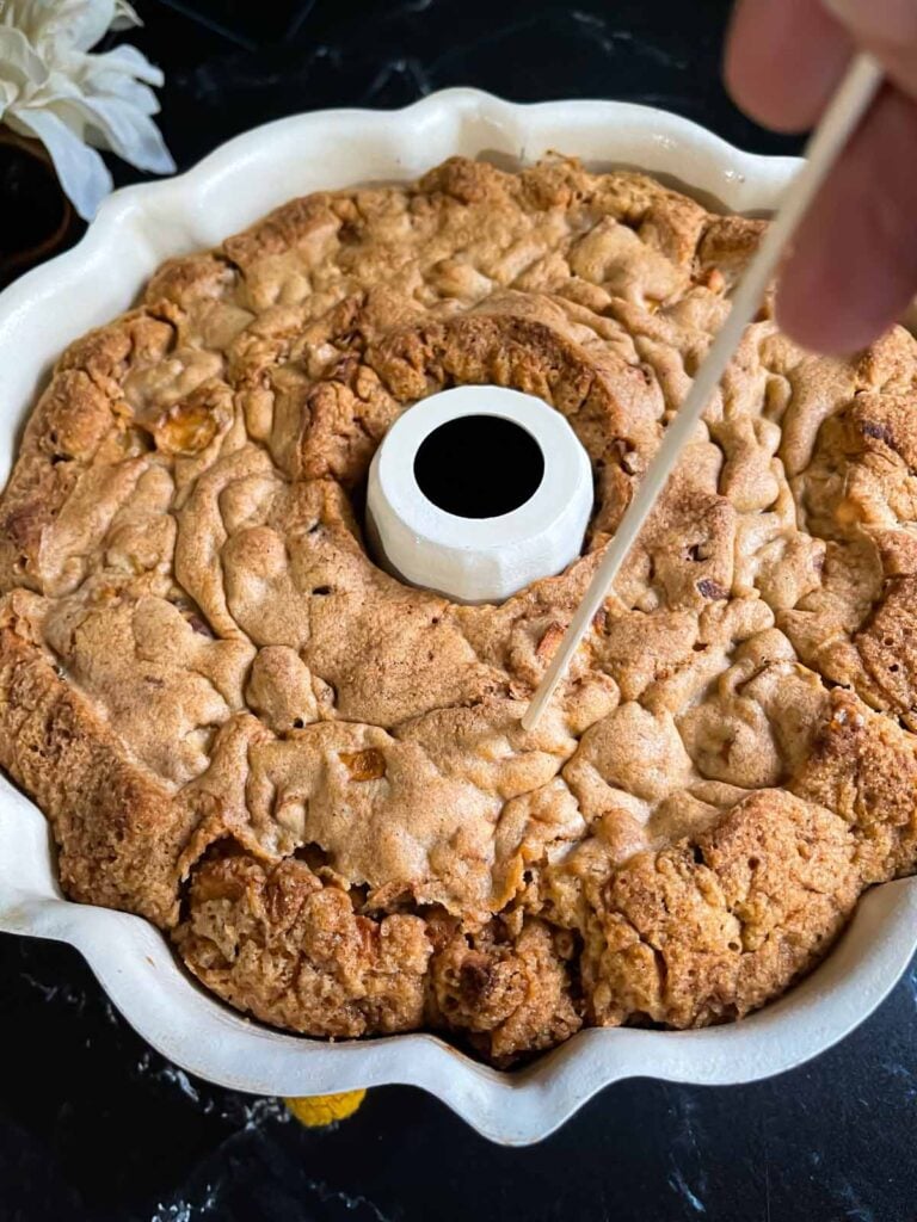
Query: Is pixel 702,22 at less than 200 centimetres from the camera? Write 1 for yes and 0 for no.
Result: 1
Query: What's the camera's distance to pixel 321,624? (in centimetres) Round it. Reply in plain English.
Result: Pixel 321,624 has a depth from the camera of 46 centimetres.
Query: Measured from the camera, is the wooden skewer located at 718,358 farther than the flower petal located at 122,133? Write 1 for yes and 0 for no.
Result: 0
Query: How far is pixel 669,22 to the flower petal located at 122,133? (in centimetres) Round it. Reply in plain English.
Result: The straight-line distance between pixel 669,22 and the flower petal located at 122,133 is 24 centimetres.
